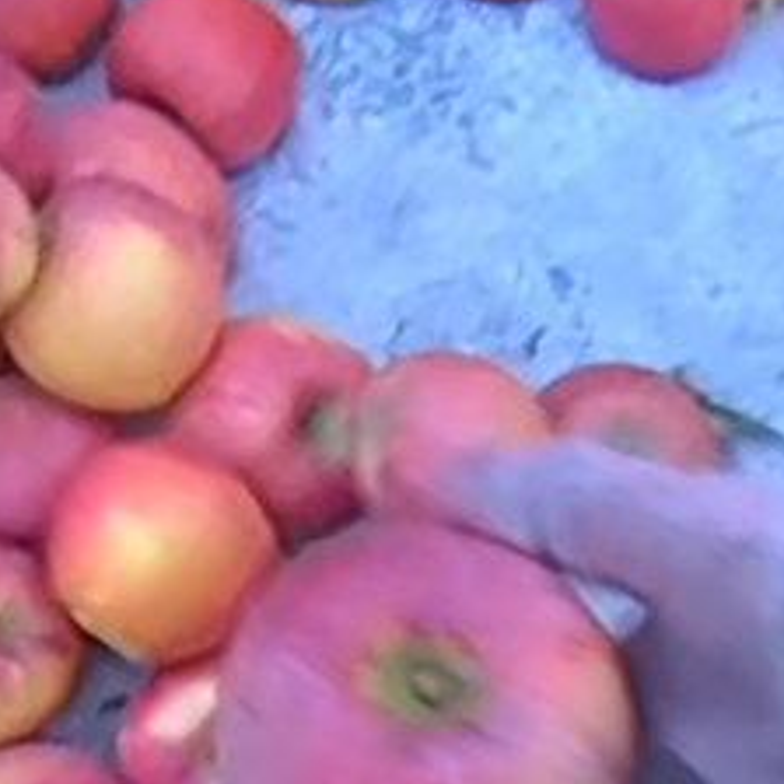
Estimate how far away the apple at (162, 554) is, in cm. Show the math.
Edges: (66, 488), (242, 605)
Physical size ≈ 7.3 cm
Apparent size = sqrt((242 - 66)^2 + (605 - 488)^2) = 211 px
Focal length ≈ 2030 px
Distance from the camera = focal length * physical size / apparent size = 2030 * 7.3 / 211 = 70.2 cm
